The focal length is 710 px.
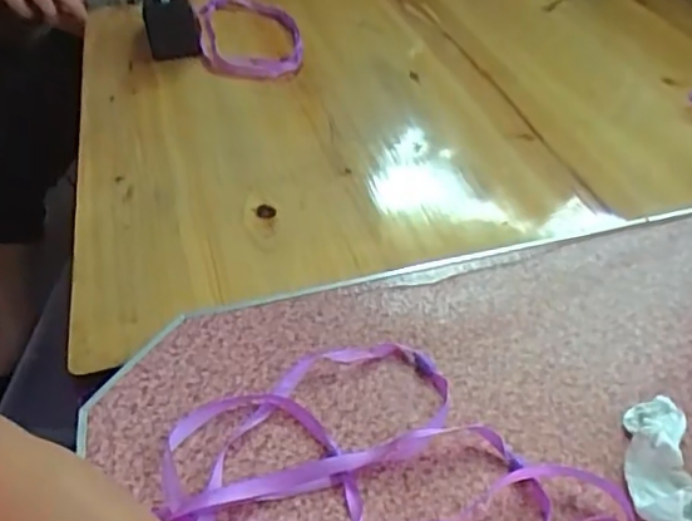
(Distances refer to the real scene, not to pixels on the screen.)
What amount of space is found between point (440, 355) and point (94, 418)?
0.229m

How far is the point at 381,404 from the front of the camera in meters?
0.453

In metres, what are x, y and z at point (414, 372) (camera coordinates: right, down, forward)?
(0.046, 0.074, 0.470)

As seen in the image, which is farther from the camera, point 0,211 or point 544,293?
point 0,211

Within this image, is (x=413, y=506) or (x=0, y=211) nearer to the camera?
(x=413, y=506)

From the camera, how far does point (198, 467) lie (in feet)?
1.412

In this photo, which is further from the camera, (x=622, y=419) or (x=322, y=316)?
(x=322, y=316)

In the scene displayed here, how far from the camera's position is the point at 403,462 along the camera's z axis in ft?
1.378

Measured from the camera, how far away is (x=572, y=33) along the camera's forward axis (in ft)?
3.398

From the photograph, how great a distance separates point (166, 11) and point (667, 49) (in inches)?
29.99

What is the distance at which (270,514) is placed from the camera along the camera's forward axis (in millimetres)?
403

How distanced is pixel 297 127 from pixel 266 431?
16.73 inches

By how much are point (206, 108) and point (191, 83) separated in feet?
0.187

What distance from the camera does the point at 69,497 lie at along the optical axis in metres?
0.354

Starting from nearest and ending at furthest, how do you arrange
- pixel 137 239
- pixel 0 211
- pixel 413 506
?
pixel 413 506, pixel 137 239, pixel 0 211

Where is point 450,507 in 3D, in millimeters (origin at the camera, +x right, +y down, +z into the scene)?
(59, 140, 399)

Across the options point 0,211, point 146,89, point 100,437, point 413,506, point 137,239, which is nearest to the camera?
point 413,506

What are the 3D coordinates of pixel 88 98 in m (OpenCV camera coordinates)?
(-0.330, -0.207, 0.916)

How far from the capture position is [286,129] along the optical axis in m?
0.787

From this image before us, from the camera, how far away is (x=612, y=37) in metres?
1.063

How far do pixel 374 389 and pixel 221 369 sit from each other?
107mm

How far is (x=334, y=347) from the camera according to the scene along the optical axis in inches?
19.43

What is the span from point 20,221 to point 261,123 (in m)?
1.433
